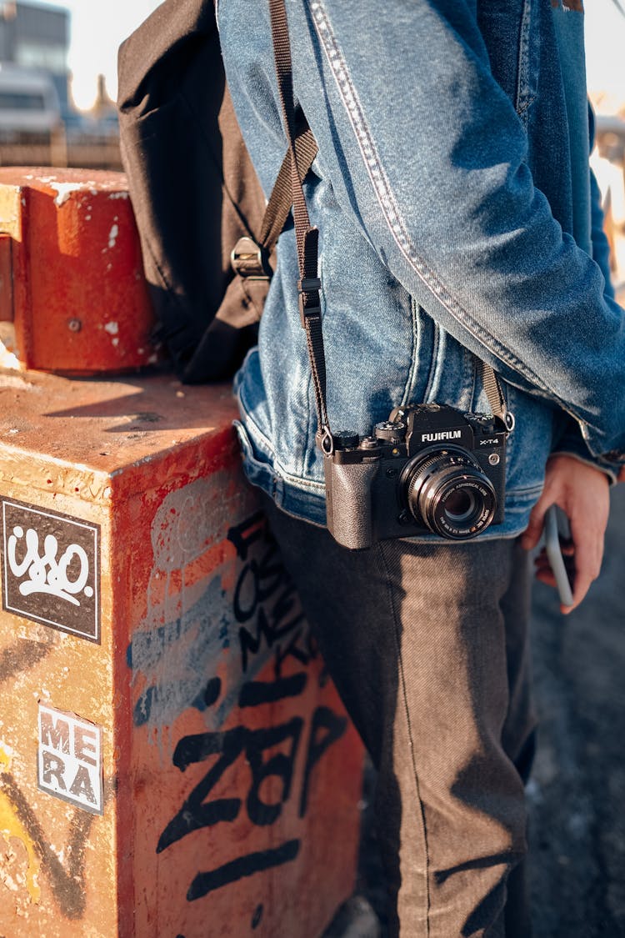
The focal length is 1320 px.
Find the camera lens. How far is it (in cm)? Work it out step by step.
Pixel: (449, 493)
Edge pixels: (411, 459), (487, 526)
Size in pixels = √((487 - 411)² + (526 - 459)²) = 101 px
Real size ≈ 7.1 cm
Depth = focal length · real size / size in pixels = 1320 · 7.1 / 101 = 92.8 cm
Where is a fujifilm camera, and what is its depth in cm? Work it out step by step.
Pixel: (416, 478)
Edge pixels: (326, 498), (504, 455)
Size in pixels = √((504 - 326)² + (498 - 455)²) = 183 px
Real size ≈ 12.9 cm
Depth = focal length · real size / size in pixels = 1320 · 12.9 / 183 = 93.0 cm
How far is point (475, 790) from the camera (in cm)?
102.2
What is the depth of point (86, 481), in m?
0.944
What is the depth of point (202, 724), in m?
1.101
